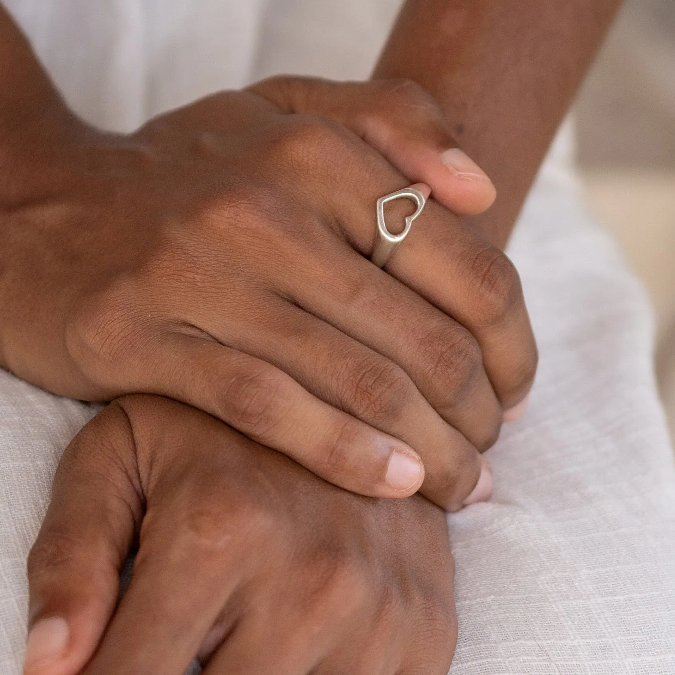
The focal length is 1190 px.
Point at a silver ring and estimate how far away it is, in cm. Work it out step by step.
Position in the image: (384, 233)
Opposite edges: (374, 264), (416, 183)
Size in the image = √((416 - 374)² + (264 - 183)²) = 91 px
Real size ≈ 1.9 cm
Distance from the camera = focal length · real size / size in the image = 1190 · 1.9 / 91 = 24.8 cm
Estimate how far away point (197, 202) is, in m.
0.246
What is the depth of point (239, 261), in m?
0.242
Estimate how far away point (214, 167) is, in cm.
25.5
